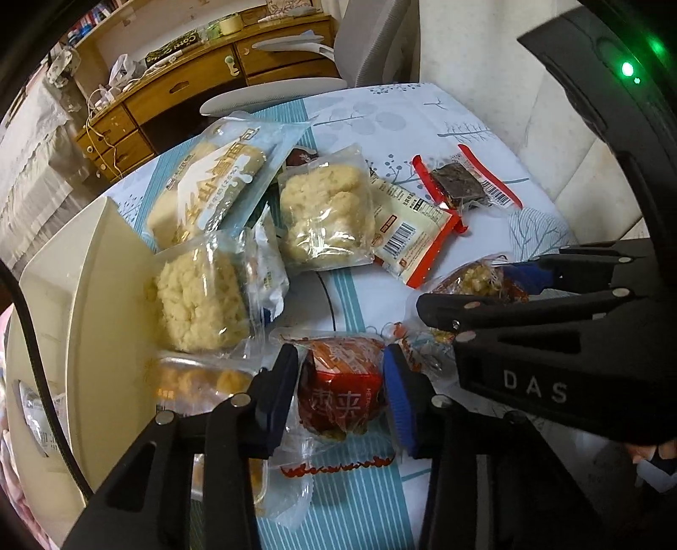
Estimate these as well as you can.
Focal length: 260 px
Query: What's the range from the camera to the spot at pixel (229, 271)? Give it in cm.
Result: 13.7 cm
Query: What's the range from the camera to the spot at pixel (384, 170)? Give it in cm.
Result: 21.6 cm
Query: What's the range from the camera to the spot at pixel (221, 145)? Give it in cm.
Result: 18.0 cm
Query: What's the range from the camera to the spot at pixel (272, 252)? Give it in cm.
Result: 15.3 cm
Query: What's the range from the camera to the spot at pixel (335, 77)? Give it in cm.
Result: 75.8 cm
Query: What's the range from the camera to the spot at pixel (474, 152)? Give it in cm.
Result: 21.9 cm
